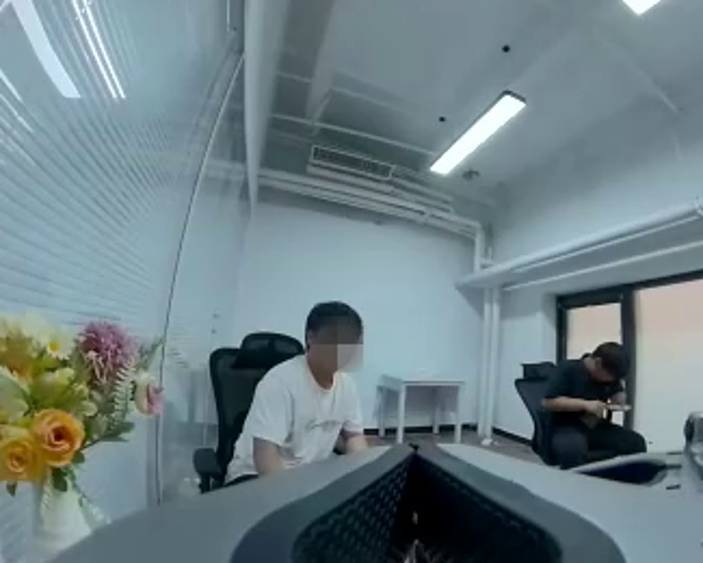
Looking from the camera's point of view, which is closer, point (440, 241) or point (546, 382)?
point (546, 382)

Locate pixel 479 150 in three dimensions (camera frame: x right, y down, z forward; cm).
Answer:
(136.1, -145.5, 324.6)

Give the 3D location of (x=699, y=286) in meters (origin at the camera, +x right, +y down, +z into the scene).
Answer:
(2.954, 0.031, 1.854)

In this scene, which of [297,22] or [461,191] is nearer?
[297,22]

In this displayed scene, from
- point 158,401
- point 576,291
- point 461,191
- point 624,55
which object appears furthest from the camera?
point 461,191

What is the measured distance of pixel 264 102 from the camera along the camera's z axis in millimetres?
2460

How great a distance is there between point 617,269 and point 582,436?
165.3cm

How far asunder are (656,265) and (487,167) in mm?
2142

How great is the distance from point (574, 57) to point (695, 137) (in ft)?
3.87

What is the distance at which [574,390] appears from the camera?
1814mm

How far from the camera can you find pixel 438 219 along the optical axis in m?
3.87

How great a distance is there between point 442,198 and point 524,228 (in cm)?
105.9

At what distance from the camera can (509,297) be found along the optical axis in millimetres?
3884

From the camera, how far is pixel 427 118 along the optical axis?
3.02 meters

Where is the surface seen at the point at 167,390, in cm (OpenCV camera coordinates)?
(-75.2, 43.2, 122.9)

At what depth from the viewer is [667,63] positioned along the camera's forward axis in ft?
4.96

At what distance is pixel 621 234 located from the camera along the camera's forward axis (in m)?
2.02

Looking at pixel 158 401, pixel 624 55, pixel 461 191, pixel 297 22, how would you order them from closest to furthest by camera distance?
pixel 158 401 < pixel 624 55 < pixel 297 22 < pixel 461 191

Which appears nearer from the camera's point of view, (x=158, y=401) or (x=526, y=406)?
(x=158, y=401)

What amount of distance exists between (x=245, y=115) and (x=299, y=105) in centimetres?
141.6

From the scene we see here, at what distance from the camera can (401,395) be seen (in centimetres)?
322.1

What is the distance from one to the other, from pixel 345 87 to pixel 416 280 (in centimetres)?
229.5

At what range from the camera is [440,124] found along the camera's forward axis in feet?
10.10
